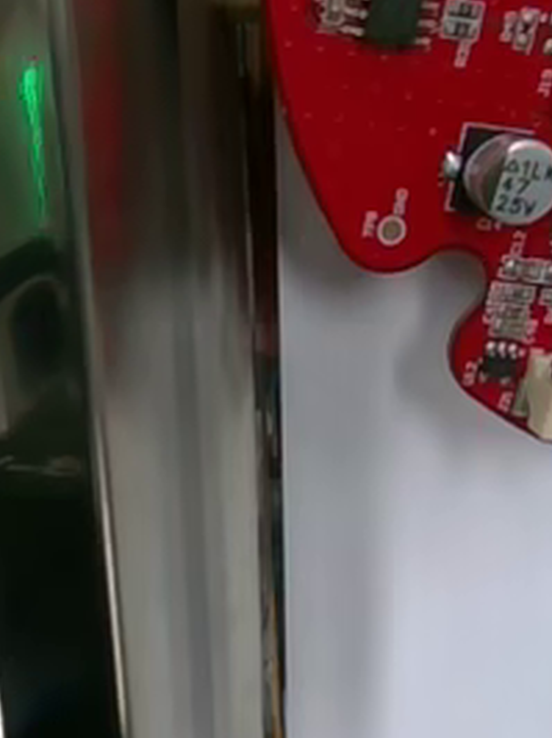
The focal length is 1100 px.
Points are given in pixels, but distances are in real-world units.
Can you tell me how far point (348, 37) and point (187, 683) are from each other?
0.06 meters

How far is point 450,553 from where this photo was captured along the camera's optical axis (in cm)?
11.0

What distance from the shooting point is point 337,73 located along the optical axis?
0.285 feet

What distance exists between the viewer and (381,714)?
0.379 feet

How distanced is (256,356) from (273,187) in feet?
0.05

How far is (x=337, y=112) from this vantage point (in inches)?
3.45

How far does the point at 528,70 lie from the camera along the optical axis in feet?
0.29

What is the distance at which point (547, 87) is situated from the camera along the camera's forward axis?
89mm

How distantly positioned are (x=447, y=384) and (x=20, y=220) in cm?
4.9

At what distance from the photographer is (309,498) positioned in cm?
10.9

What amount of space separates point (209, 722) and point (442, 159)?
0.178 feet

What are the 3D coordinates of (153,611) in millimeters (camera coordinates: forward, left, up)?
(86, 10, -19)

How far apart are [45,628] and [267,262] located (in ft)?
0.13

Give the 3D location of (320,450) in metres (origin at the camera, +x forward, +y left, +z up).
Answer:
(0.108, -0.004, -0.008)

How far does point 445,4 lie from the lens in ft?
0.28

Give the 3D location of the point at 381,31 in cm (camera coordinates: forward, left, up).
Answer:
(8.6, -0.7, 2.5)

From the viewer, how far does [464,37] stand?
0.09m

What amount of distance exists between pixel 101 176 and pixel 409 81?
0.090ft
